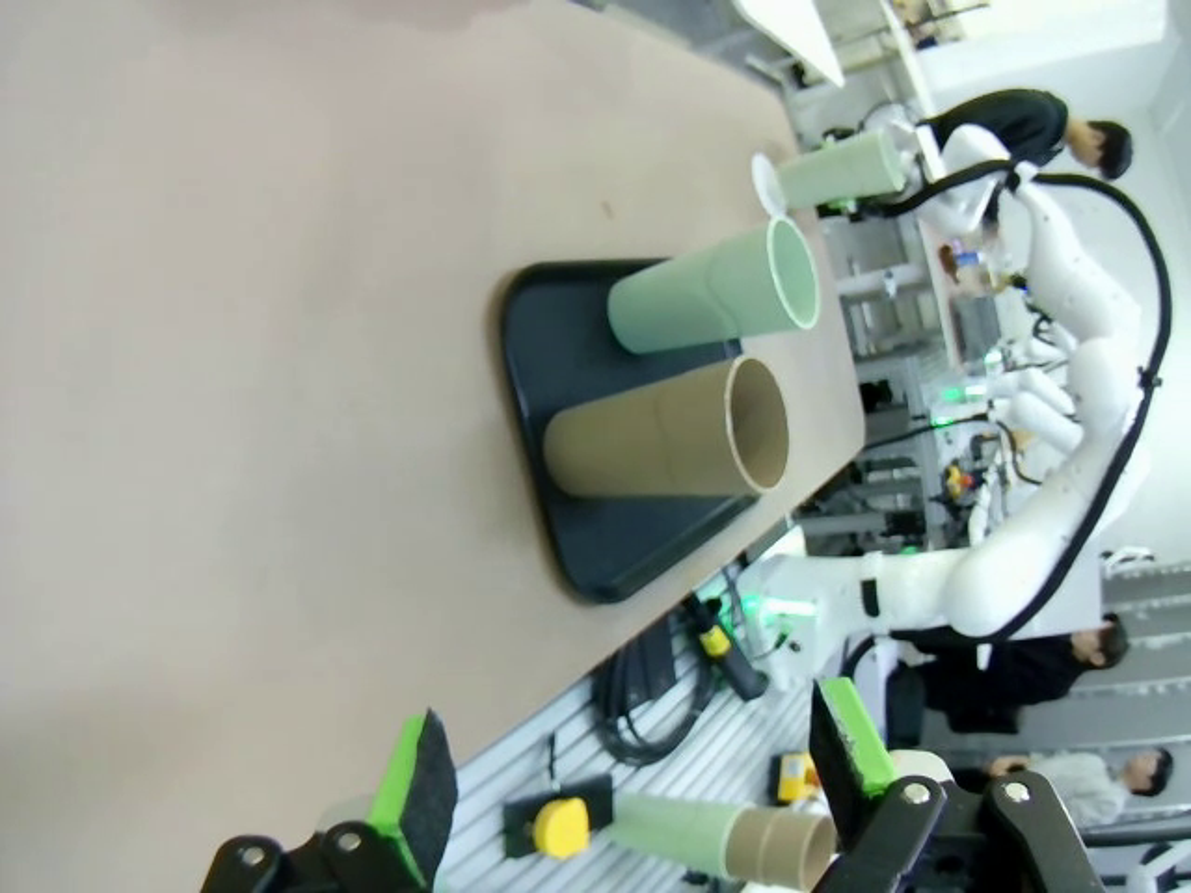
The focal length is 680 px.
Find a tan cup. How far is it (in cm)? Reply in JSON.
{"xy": [704, 432], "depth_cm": 38.5}
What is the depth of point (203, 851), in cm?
26.5
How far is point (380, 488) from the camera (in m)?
0.38
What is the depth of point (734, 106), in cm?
83.6
